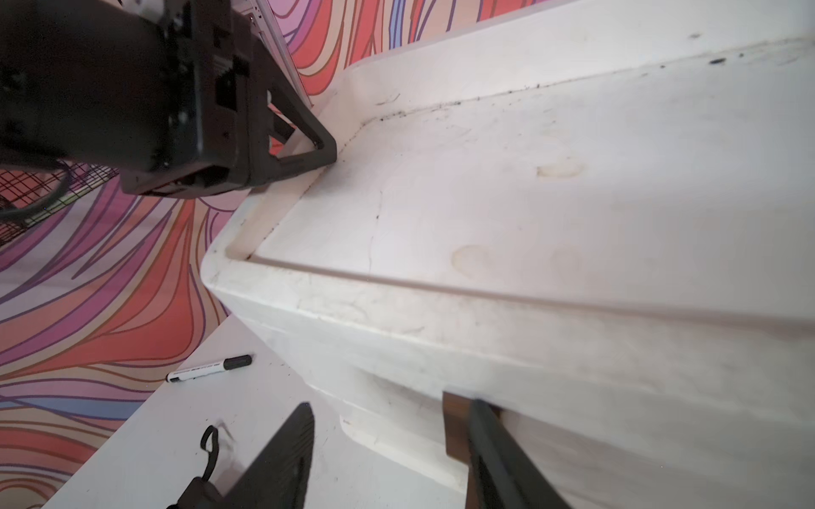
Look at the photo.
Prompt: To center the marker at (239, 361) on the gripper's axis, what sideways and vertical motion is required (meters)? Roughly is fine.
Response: left 0.23, down 0.23

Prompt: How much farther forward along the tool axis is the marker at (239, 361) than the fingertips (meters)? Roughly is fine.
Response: 0.25

